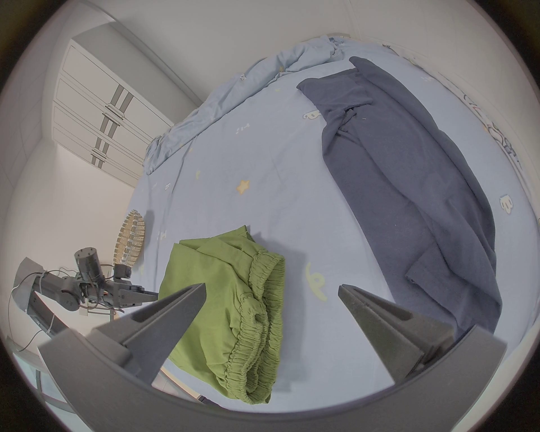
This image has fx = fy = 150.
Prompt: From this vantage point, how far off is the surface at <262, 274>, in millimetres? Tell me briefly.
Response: Close to 168 millimeters.

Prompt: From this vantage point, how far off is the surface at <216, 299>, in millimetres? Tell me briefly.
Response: Close to 187 millimeters.

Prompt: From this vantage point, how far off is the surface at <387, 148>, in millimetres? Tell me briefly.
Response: Close to 177 millimeters.

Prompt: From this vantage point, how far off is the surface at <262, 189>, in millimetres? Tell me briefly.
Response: Close to 278 millimeters.

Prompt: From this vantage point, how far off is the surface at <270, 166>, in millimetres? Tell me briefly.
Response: Close to 292 millimeters.

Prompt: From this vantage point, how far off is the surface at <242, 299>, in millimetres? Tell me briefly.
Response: Close to 162 millimeters.

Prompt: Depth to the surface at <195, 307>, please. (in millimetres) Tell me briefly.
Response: 74 millimeters.

